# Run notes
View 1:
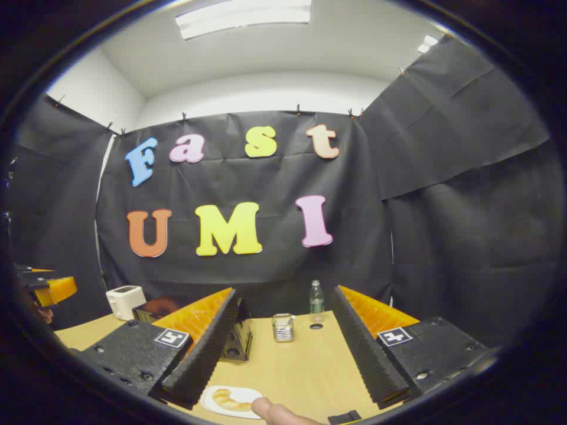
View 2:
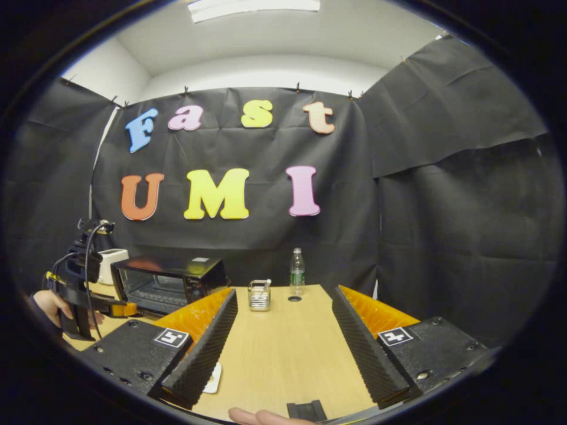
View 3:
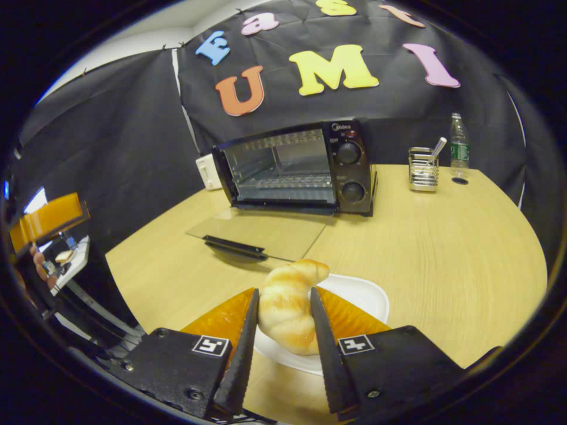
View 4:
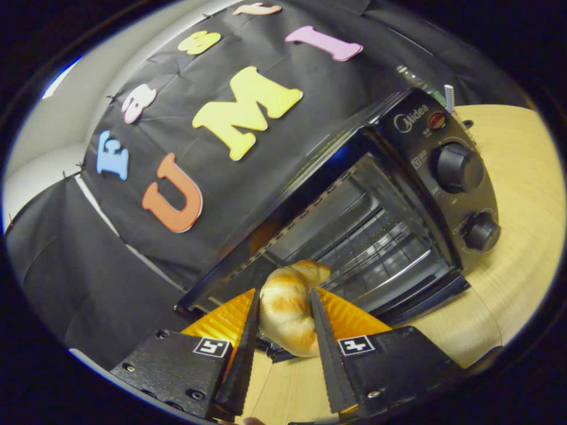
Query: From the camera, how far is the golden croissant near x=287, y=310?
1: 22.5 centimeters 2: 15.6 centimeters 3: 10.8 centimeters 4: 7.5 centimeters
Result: 3
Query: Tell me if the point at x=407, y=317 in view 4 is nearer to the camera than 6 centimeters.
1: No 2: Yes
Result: 1
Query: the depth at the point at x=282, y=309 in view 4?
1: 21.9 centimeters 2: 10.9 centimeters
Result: 2
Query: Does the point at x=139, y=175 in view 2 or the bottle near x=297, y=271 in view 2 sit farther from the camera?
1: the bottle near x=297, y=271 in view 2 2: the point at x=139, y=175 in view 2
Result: 2
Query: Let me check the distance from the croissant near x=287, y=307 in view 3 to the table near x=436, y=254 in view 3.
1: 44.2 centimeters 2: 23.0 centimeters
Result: 2
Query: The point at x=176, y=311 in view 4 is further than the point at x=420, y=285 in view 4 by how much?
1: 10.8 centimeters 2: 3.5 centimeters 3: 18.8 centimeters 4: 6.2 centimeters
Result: 2
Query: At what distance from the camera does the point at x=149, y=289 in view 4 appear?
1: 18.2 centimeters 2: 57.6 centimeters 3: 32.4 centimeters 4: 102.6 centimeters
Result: 2
